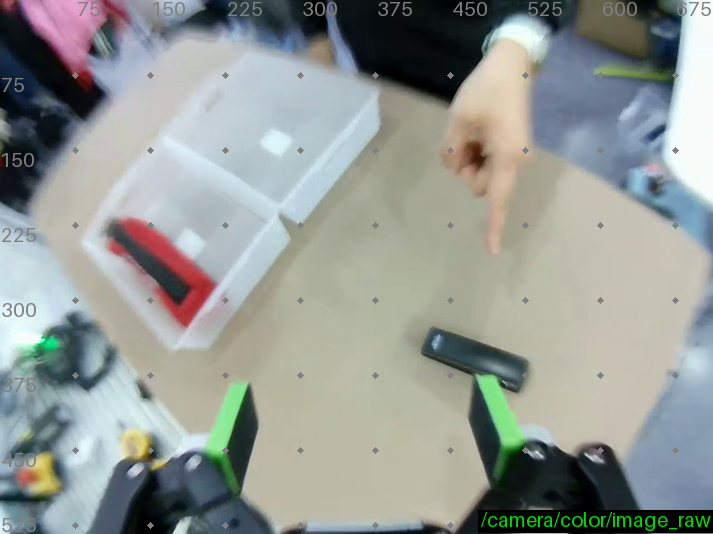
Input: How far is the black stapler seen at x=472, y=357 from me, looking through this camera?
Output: 39.1 cm
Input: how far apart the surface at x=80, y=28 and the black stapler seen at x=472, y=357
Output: 199.4 cm
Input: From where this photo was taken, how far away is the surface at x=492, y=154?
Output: 31.5 cm
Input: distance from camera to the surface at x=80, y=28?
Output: 125.2 cm
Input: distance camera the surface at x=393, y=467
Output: 41.6 cm
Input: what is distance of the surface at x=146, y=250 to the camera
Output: 47.1 cm
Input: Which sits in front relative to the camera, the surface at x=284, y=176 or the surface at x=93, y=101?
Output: the surface at x=284, y=176
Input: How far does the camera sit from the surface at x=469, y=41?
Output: 54.3 cm
